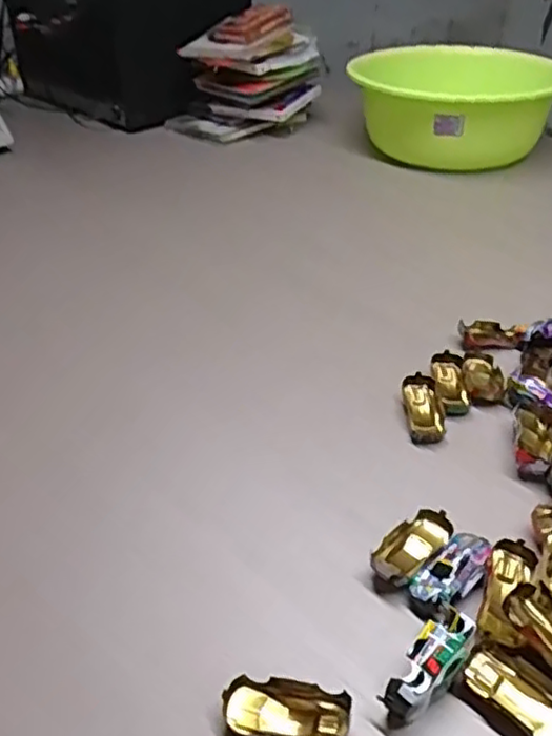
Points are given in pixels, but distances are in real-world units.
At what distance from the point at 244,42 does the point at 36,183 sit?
37.3 centimetres

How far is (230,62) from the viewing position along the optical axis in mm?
1068

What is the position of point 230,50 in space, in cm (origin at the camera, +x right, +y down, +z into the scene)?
(-6.5, -46.9, 107.0)

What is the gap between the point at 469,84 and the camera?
0.930 meters

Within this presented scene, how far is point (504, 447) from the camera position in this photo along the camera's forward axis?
0.534m

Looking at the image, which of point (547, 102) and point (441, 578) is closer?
point (441, 578)

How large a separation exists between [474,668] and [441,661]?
31 millimetres

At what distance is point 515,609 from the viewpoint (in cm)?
37.5

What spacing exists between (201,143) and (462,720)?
954 millimetres

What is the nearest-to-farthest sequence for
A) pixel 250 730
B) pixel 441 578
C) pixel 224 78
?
1. pixel 250 730
2. pixel 441 578
3. pixel 224 78

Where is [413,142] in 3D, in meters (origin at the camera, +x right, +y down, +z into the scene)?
(0.189, -0.306, 0.963)

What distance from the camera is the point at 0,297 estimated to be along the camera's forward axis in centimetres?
109.8

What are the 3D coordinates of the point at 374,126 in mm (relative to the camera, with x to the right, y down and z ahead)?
(142, -341, 1006)

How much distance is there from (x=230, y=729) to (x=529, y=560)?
0.196 meters

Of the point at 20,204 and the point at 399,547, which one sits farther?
the point at 20,204

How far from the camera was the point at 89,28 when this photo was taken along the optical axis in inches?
44.88

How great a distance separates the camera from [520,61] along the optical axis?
0.938 meters

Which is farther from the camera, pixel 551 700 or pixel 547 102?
pixel 547 102

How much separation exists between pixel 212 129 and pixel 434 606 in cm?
93.1

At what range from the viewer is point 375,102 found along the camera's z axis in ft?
3.233

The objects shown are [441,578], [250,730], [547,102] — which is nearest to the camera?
[250,730]

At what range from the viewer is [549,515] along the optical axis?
440 millimetres

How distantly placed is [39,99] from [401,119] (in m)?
0.757
